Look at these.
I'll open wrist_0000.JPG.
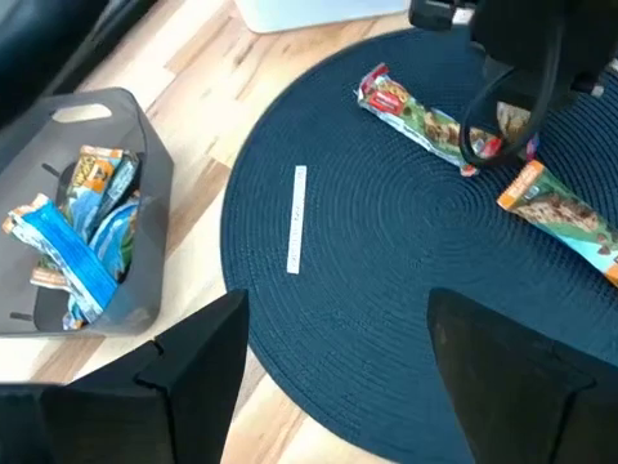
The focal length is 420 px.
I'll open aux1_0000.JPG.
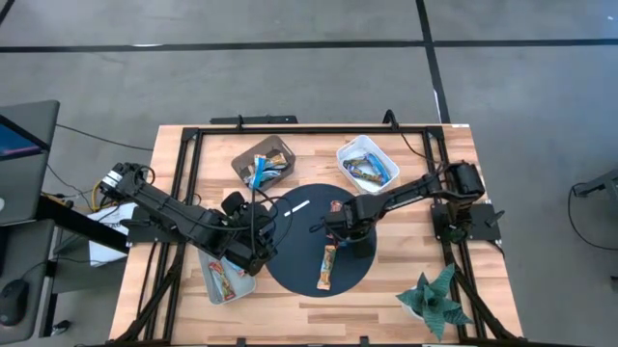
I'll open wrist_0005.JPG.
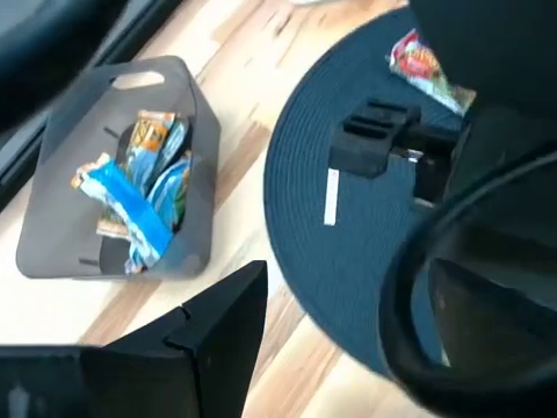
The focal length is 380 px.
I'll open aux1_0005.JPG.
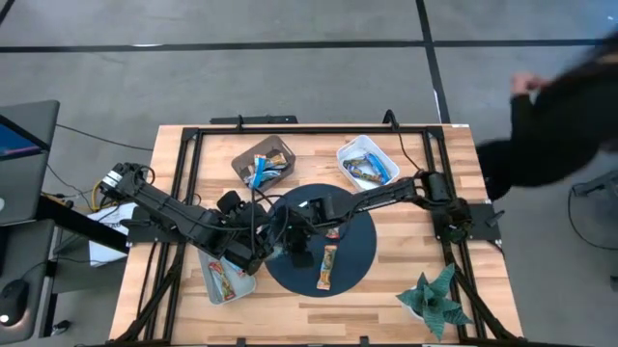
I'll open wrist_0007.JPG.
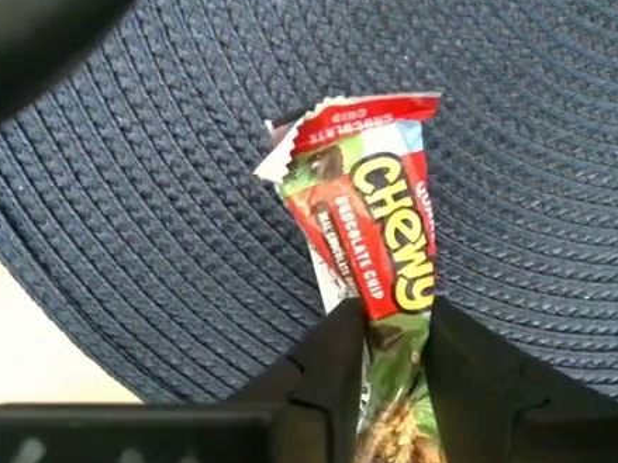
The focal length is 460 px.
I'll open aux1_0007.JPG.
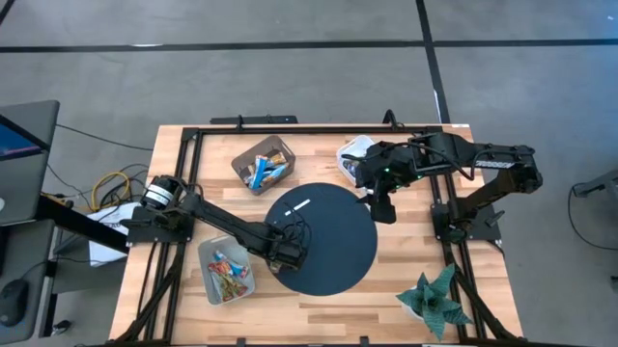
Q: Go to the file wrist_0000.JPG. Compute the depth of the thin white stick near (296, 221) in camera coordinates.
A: 35.8 centimeters.
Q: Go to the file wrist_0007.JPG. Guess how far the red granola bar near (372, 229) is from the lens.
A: 9.0 centimeters.
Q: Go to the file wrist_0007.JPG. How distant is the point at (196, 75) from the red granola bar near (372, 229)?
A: 5.9 centimeters.
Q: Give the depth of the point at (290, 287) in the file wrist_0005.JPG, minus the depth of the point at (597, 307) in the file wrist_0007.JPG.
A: 21.0 centimeters.
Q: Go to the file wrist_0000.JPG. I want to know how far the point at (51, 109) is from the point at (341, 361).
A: 32.4 centimeters.
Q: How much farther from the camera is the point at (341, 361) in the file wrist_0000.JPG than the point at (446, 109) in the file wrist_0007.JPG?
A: 19.9 centimeters.
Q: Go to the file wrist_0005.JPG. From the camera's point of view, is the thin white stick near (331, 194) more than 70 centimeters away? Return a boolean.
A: False
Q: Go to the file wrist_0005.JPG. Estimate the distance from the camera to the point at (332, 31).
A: 40.6 centimeters.
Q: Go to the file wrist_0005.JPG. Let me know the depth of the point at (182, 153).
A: 38.8 centimeters.
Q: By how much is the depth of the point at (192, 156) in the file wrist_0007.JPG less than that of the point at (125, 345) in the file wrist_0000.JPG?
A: 22.6 centimeters.
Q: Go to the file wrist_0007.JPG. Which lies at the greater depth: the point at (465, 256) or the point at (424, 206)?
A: The point at (465, 256).
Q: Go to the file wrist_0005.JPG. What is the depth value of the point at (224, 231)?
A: 36.8 centimeters.
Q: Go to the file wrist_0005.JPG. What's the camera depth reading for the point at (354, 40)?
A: 39.2 centimeters.
